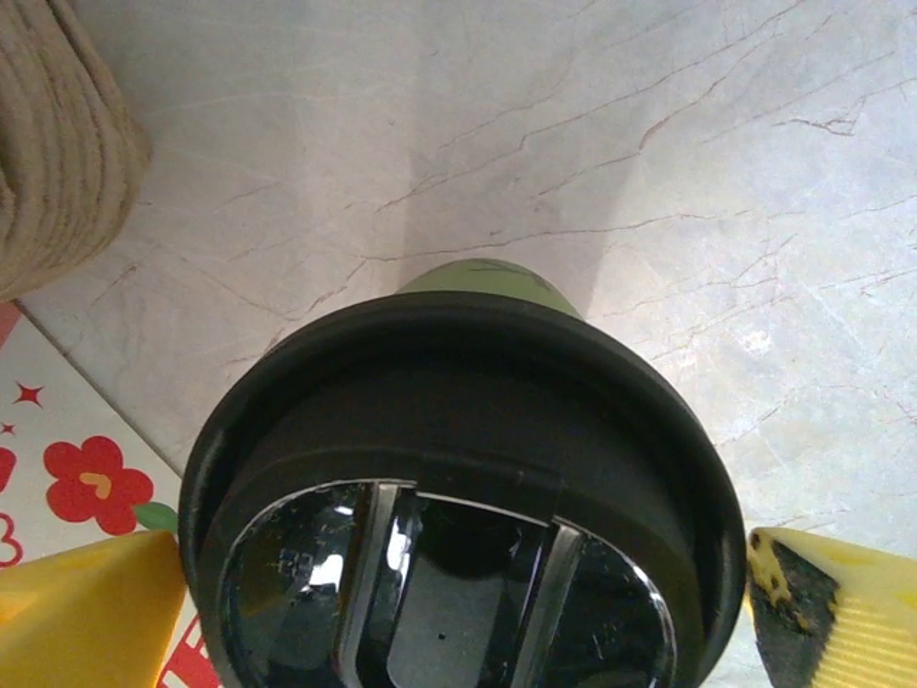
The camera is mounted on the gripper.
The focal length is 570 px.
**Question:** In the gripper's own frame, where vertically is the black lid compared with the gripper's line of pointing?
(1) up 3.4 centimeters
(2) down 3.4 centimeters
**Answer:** 1

